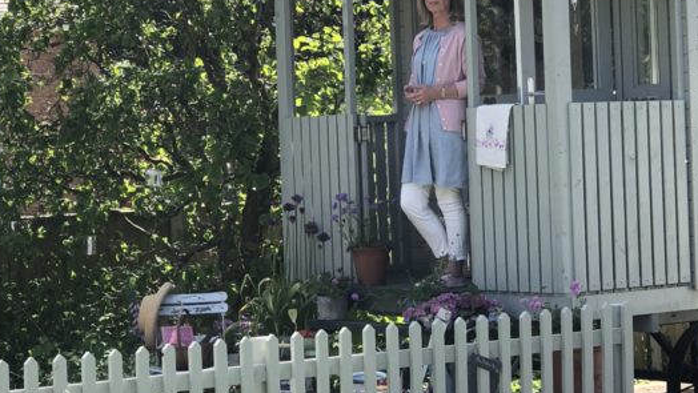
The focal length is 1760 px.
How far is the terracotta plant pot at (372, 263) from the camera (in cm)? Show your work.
Edge pixels: (369, 244), (369, 287)
Actual span ~ 30.1 cm
Span in the image = 287 - 244 = 43 px
Depth = focal length * actual span / span in the image = 1760 * 30.1 / 43 = 1232.0 cm
